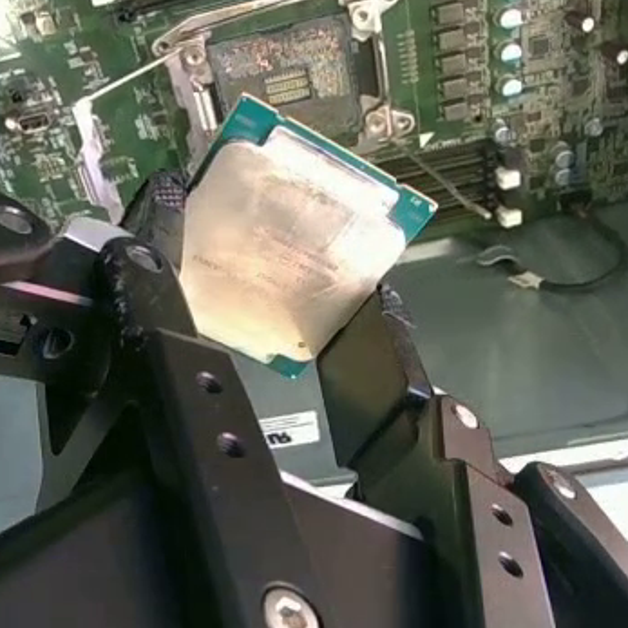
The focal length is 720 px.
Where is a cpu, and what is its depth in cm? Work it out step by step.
Pixel: (295, 241)
Edges: (190, 192), (367, 294)
Apparent size = √((367 - 190)² + (294 - 192)²) = 204 px
Actual size ≈ 4.2 cm
Depth = focal length × actual size / apparent size = 720 × 4.2 / 204 = 14.8 cm
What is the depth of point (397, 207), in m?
0.14
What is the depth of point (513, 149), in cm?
30.6
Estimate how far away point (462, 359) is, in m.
0.29
